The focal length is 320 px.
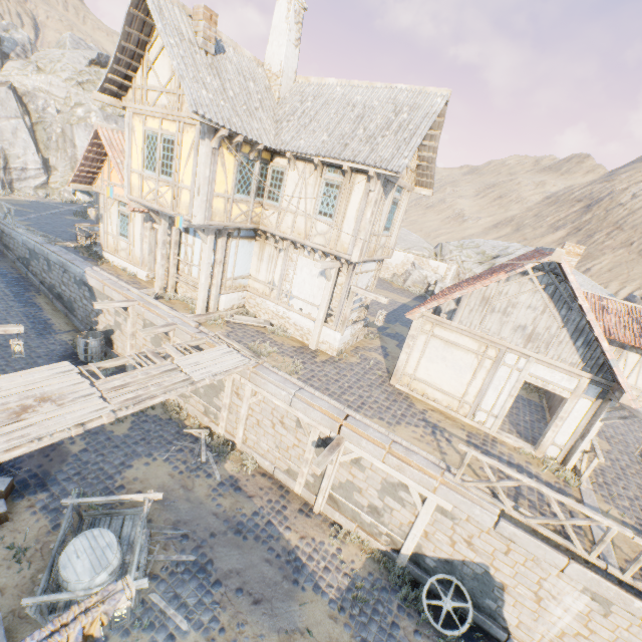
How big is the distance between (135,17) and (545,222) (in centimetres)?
7352

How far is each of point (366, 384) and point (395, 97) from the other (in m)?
10.2

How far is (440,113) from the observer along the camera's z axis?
1134 cm

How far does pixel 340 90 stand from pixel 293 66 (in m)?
2.48

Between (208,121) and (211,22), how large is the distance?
3436 millimetres

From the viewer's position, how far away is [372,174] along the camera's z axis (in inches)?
397

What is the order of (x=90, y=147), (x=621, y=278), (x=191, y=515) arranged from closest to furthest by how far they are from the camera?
(x=191, y=515) < (x=90, y=147) < (x=621, y=278)

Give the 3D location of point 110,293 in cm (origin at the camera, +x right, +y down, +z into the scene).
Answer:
(-911, -120, 1392)

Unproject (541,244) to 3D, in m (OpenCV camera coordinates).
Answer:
(38.54, -13.43, 56.19)

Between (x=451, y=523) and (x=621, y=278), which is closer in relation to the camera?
(x=451, y=523)

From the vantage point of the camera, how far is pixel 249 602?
7625 millimetres

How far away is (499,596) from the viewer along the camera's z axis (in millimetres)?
8000

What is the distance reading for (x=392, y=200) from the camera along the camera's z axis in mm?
12062

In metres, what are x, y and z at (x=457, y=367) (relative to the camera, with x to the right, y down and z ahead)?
(4.63, 1.58, 10.86)

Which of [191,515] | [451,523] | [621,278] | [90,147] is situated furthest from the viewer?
[621,278]

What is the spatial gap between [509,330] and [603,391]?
286cm

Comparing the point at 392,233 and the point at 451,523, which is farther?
the point at 392,233

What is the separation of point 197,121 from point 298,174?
3.66 metres

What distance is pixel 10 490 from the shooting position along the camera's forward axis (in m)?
8.50

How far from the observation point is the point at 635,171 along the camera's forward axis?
65.4m

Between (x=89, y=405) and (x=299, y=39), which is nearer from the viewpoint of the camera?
(x=89, y=405)

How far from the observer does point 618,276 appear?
136 ft

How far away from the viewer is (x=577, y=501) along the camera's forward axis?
874cm
